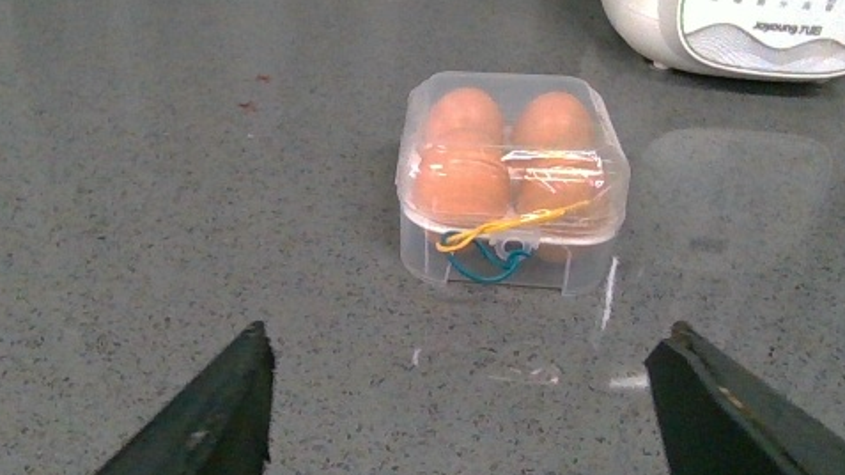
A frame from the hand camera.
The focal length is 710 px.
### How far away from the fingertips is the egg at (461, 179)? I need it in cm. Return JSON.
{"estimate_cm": 19.4}

